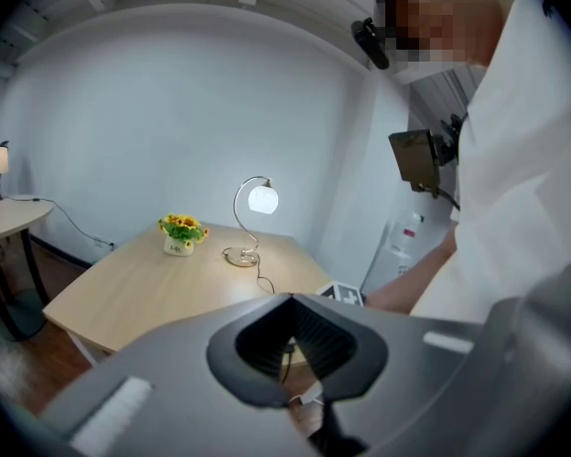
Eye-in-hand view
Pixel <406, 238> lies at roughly 132.6 cm from the camera.
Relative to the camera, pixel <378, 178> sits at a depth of 111.4 cm.
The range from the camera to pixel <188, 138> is 83.4 cm.
